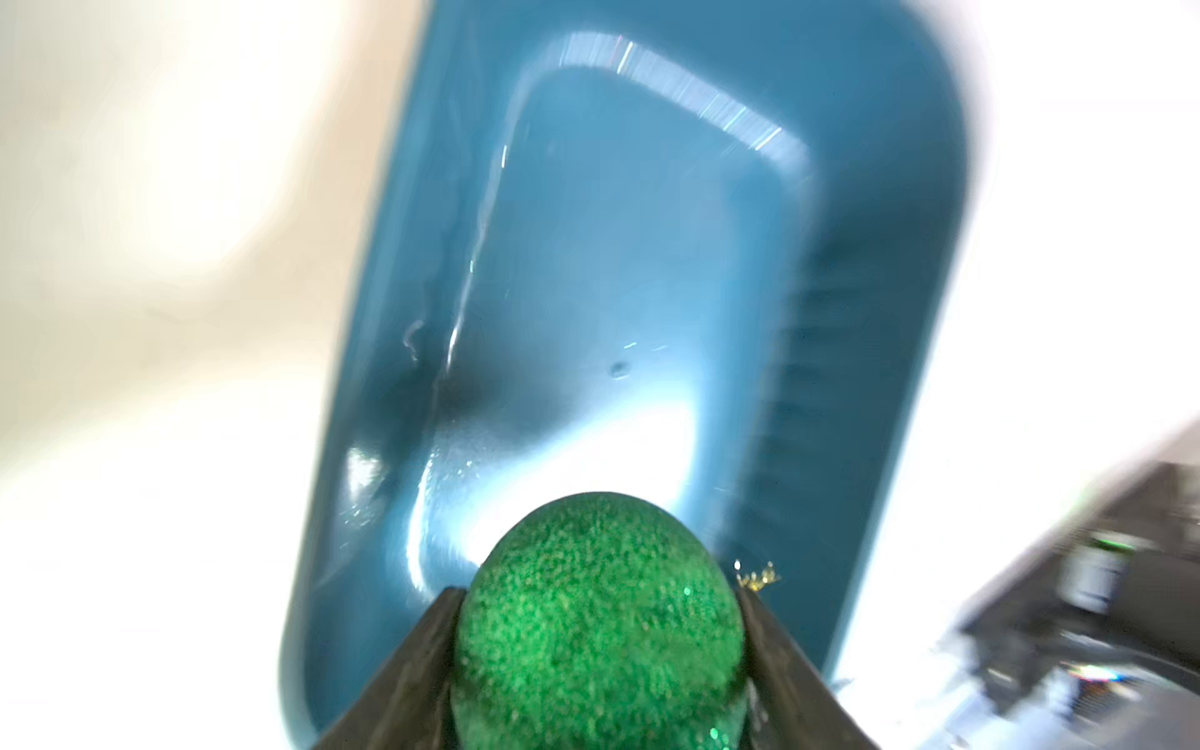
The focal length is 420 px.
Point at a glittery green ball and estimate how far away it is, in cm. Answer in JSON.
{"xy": [597, 652], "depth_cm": 6.7}
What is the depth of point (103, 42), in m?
0.123
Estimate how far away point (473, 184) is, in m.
0.149
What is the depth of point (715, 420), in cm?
19.1
